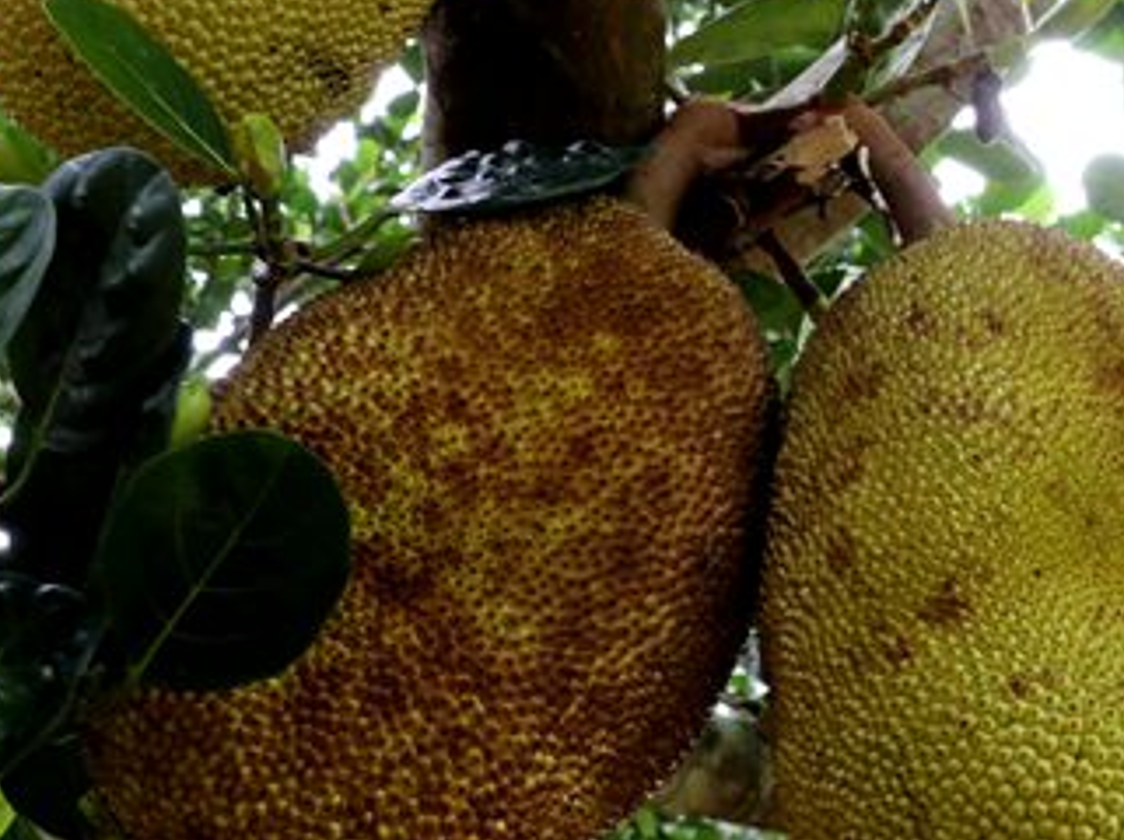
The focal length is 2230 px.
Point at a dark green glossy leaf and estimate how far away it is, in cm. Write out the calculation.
Location: (96, 355)
Edge pixels: (50, 575), (134, 152)
Apparent span = √((134 − 50)² + (575 − 152)²) = 431 px
Real span ≈ 13.0 cm
Depth = focal length × real span / apparent span = 2230 × 13.0 / 431 = 67.3 cm
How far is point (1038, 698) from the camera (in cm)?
77.0
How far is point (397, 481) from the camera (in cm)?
75.4
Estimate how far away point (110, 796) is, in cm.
72.4
